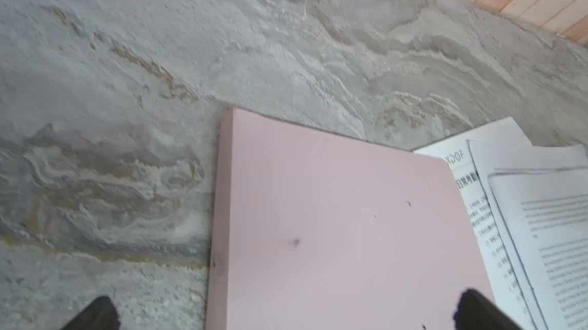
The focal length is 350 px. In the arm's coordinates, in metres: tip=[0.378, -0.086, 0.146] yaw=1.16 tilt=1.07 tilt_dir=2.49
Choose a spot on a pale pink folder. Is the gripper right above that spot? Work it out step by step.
Pale pink folder: pixel (344, 256)
Where the gripper would land: (187, 329)
Offset right in the image: about 0.100 m
Offset up in the image: about 0.041 m
Image right, in the arm's axes = (cos(yaw), sin(yaw)) = (cos(1.16), sin(1.16)) = (0.399, 0.917)
Image up, in the arm's axes = (-sin(yaw), cos(yaw)) = (-0.917, 0.399)
Move = offset right * image right + offset up * image up = 0.100 * (0.399, 0.917) + 0.041 * (-0.917, 0.399) = (0.002, 0.108) m
Goal = tip + move = (0.378, -0.086) + (0.002, 0.108) = (0.380, 0.022) m
Length of the move = sqrt(0.002^2 + 0.108^2) = 0.108 m
Lined up (within 0.02 m)? 0.108 >= 0.02, so no
